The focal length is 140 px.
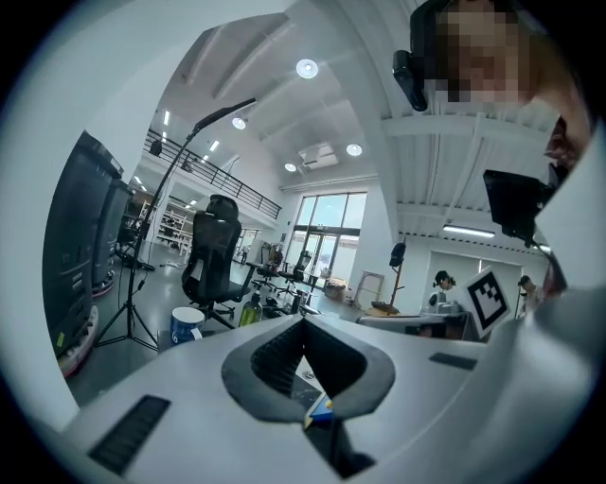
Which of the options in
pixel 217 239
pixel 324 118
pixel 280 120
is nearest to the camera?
pixel 217 239

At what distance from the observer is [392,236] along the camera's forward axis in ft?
13.194

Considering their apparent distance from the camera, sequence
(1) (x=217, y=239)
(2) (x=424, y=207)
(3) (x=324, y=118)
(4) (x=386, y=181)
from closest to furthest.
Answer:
(1) (x=217, y=239)
(4) (x=386, y=181)
(2) (x=424, y=207)
(3) (x=324, y=118)

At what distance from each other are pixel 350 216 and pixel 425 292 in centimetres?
383.2

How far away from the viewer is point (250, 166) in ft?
19.809

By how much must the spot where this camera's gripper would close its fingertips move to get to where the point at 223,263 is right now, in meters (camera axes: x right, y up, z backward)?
(-0.597, -0.096, -0.873)

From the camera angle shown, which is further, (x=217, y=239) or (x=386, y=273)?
(x=386, y=273)

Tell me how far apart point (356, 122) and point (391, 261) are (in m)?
4.611

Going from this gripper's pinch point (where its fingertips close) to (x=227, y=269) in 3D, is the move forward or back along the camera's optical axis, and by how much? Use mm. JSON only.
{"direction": "forward", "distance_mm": 897}

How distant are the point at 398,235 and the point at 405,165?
2.981 metres

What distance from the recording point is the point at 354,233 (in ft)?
17.719

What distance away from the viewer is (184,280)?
3.113ft

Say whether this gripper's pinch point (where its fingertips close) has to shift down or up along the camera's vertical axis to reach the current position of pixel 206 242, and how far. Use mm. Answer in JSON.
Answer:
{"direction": "up", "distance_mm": 60}

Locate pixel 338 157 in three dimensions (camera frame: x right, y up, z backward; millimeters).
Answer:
(1470, 3585, -5344)

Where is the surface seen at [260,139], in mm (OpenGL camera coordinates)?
(-1882, 4649, -5432)

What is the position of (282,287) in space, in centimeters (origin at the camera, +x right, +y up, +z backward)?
(-54.1, -118.4, -366.9)

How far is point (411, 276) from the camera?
3.734 metres

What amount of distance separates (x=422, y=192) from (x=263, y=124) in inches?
232.84

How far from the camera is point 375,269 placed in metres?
4.420

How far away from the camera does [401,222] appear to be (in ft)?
11.490

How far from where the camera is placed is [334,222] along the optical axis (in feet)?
19.652

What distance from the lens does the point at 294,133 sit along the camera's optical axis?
15.884ft

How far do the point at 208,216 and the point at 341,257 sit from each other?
5.123m

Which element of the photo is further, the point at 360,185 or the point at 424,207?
the point at 360,185

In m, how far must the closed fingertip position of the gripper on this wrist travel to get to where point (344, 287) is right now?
5.221

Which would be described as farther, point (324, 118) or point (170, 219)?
point (170, 219)

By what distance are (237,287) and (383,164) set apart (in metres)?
2.243
